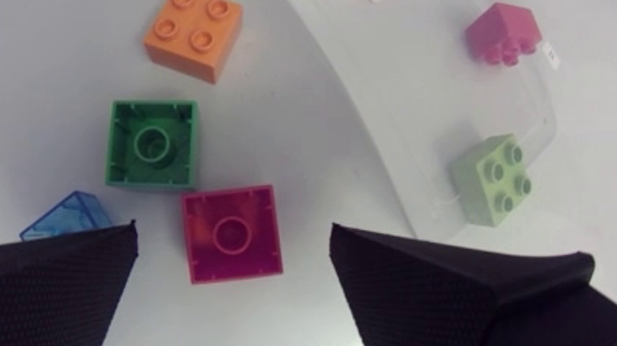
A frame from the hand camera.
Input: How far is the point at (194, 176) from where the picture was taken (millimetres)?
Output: 116 millimetres.
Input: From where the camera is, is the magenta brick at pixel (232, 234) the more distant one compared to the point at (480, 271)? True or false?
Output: true
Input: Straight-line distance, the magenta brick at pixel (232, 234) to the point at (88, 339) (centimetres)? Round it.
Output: Estimated: 6 centimetres.
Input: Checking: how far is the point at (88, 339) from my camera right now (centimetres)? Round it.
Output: Its depth is about 7 centimetres.
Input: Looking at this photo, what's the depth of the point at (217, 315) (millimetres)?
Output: 131 millimetres.
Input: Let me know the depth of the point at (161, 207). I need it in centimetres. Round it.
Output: Its depth is about 13 centimetres.
